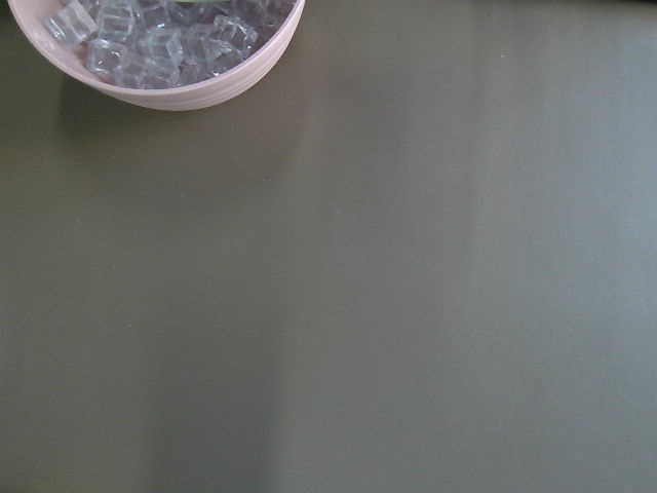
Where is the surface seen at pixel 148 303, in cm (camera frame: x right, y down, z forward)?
(-13.9, 4.5, 36.4)

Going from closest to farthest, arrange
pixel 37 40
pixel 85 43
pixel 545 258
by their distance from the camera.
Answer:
pixel 37 40 < pixel 85 43 < pixel 545 258

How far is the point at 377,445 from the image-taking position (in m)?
0.352

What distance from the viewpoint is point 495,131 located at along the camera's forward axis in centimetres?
38.3

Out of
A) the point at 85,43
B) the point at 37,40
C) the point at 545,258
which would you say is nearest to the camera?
the point at 37,40

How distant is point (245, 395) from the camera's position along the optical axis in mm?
356

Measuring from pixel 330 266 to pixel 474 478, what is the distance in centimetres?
18.9

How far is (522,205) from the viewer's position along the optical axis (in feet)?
1.231

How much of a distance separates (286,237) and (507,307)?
17.9 centimetres

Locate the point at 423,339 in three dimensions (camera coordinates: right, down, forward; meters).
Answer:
(0.071, 0.072, 0.362)

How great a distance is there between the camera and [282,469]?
34.9 centimetres

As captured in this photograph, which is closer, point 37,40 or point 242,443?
point 37,40

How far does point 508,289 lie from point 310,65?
0.239 m

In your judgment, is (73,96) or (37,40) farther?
(73,96)

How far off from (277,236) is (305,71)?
5.44 inches

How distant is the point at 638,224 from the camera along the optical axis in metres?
0.374

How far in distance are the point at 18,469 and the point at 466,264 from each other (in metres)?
0.369

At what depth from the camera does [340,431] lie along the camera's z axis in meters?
0.353

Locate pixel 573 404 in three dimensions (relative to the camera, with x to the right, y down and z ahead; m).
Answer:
(0.183, 0.120, 0.356)

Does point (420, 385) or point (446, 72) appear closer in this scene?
point (420, 385)

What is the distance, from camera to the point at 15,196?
37.4 cm

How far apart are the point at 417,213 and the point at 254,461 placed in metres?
0.224

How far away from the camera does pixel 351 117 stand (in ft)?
1.258
